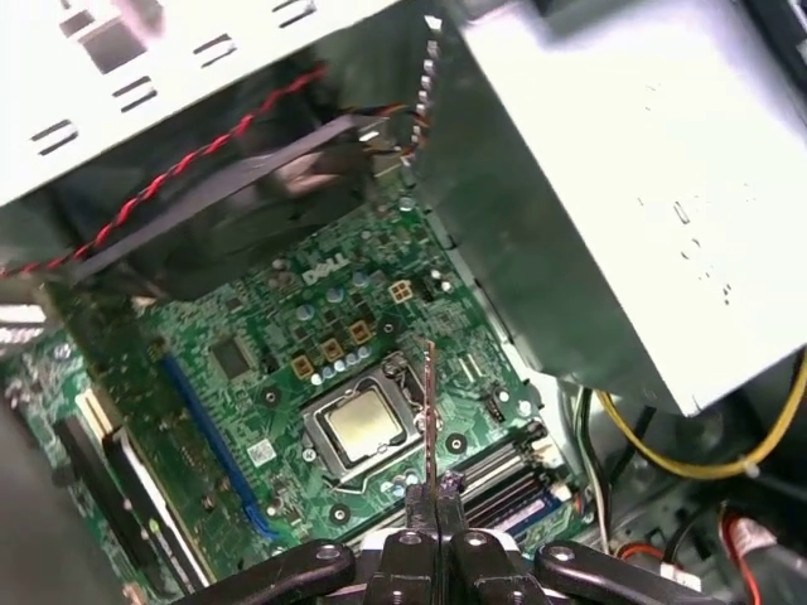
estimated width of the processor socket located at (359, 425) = 0.06 metres.
